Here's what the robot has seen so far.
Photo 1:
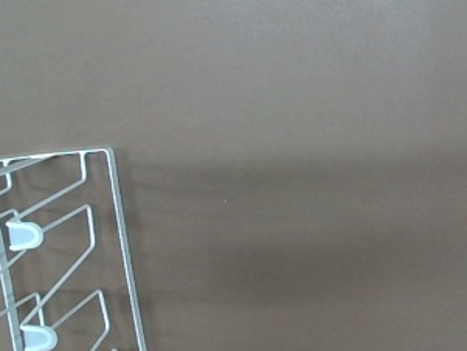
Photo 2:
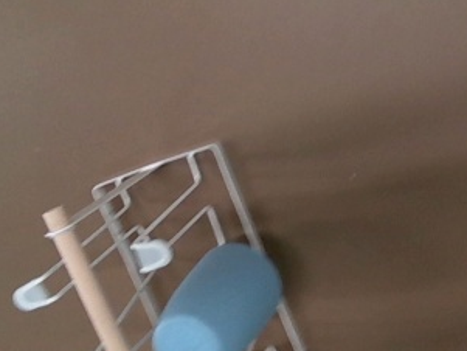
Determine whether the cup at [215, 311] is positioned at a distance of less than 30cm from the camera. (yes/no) no
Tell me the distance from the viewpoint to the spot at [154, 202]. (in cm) 57.7cm
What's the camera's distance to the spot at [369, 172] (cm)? 51.4cm
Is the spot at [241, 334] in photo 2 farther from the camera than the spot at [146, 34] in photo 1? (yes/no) no
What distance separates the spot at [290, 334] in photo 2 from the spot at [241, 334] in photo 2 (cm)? 14.3cm
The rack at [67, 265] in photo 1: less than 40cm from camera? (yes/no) no
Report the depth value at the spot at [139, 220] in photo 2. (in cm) 58.7cm
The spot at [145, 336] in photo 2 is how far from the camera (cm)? 62.0cm
